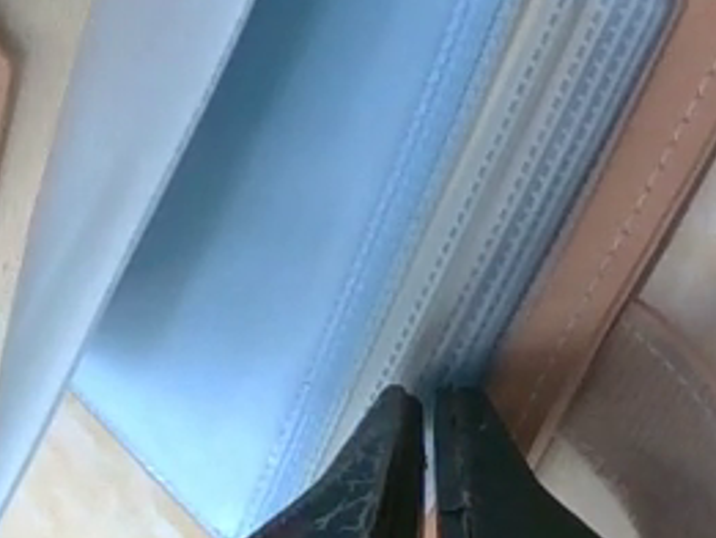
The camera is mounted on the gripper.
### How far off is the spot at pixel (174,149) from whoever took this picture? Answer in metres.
0.139 metres

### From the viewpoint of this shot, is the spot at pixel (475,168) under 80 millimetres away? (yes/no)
no

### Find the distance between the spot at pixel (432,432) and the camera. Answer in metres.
0.133 metres

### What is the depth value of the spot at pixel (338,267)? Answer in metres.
0.147 metres

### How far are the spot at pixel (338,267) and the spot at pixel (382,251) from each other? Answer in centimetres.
0.8 centimetres

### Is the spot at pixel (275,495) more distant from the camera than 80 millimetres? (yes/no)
yes

